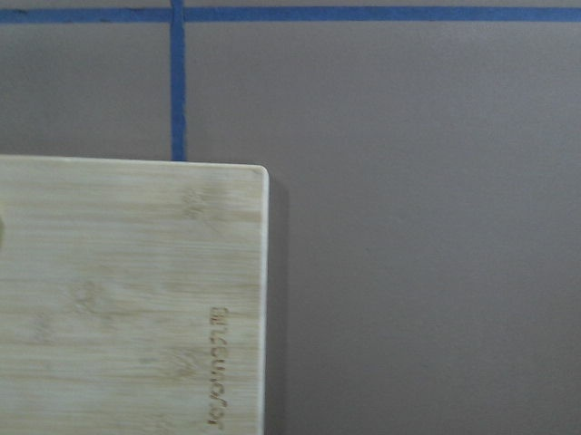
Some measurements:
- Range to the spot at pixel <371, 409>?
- 27 cm.
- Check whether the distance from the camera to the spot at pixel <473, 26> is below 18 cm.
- No.
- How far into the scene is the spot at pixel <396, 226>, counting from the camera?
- 28 cm.
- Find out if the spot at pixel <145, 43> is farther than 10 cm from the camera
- Yes.
